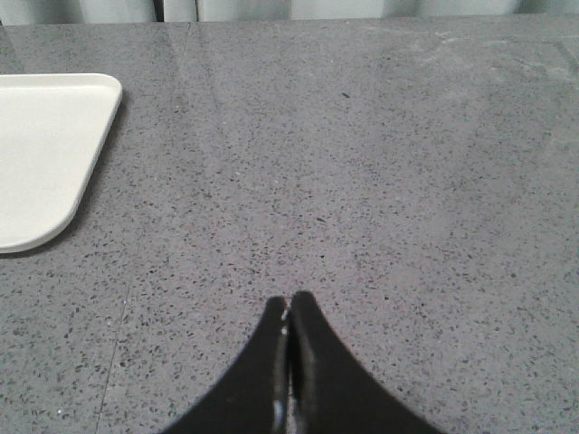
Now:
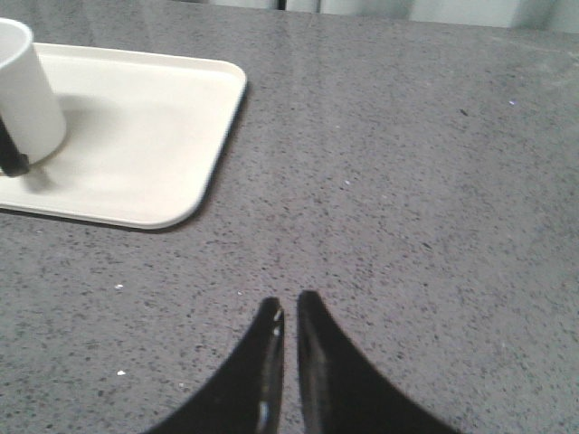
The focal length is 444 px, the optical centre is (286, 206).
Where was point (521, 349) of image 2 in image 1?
[419, 299]
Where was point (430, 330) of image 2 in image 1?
[329, 298]
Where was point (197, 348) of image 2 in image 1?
[77, 368]
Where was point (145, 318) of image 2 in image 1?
[13, 348]
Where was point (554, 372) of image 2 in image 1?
[453, 316]
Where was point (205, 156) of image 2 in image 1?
[81, 169]
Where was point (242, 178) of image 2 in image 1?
[123, 185]
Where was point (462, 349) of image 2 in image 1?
[363, 312]
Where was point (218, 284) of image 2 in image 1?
[100, 296]
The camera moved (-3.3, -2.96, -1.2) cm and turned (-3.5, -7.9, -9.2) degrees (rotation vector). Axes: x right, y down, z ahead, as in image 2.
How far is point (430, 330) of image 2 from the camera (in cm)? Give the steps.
Match in image 1: (329, 298)
Lens distortion: small
With the camera's turn undone = (329, 298) rotated by (3.5, 7.9, 9.2) degrees = (378, 282)
Disparity in x = 378 - 430 = -52 px
Pixels from centre = 378 - 286 = 92 px
Depth = (focal length * move right - pixels from centre * move ahead) / disparity = (444 * (-3.3) - 92 * (-1.2)) / (-52) = (-1465.2 - (-110.4)) / (-52) = -1354.8 / (-52) = 26.1 cm
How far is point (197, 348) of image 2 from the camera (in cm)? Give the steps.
Match in image 1: (77, 368)
Lens distortion: small
With the camera's turn undone = (77, 368) rotated by (3.5, 7.9, 9.2) degrees = (131, 302)
Disparity in x = 131 - 197 = -66 px
Pixels from centre = 131 - 286 = -155 px
Depth = (focal length * move right - pixels from centre * move ahead) / disparity = (444 * (-3.3) - (-155) * (-1.2)) / (-66) = (-1465.2 - 186) / (-66) = -1651.2 / (-66) = 25.0 cm
